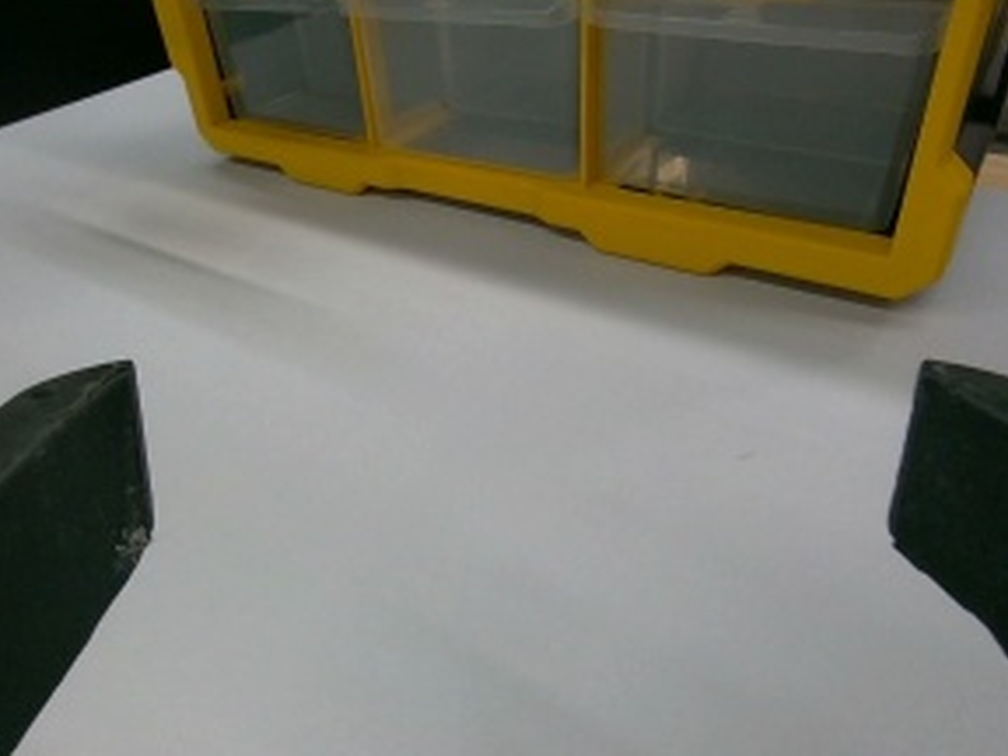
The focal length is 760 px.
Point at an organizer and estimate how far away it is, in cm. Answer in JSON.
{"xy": [701, 85], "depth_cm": 27.9}
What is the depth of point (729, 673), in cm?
16.5
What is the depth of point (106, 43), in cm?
128.8
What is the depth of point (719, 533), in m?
0.196
